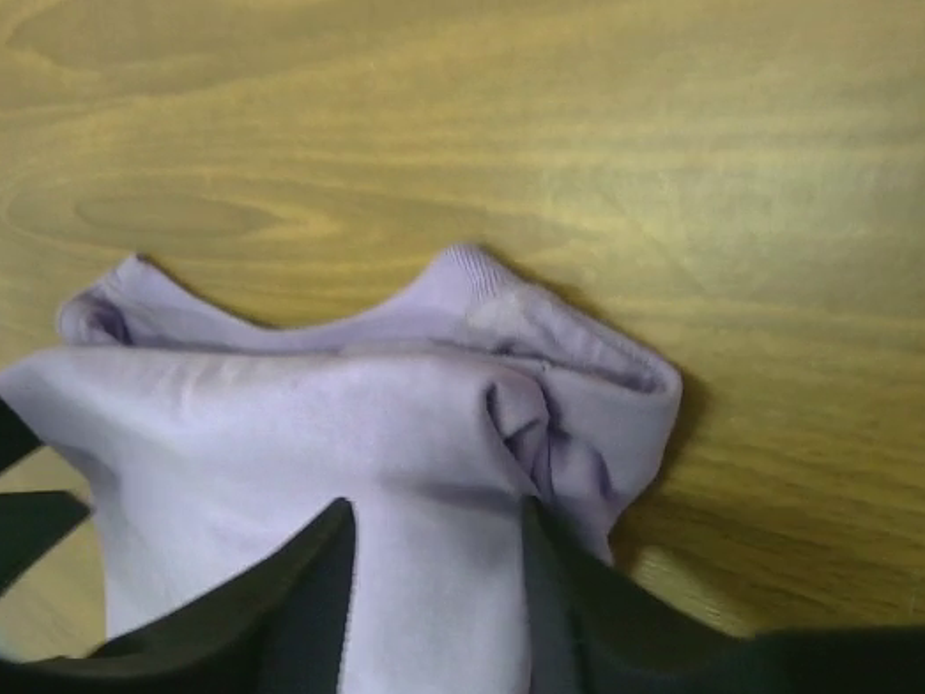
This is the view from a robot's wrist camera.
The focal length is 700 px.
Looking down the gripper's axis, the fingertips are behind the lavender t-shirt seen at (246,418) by 0.04 m.
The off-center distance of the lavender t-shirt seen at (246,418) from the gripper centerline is 0.05 m left.
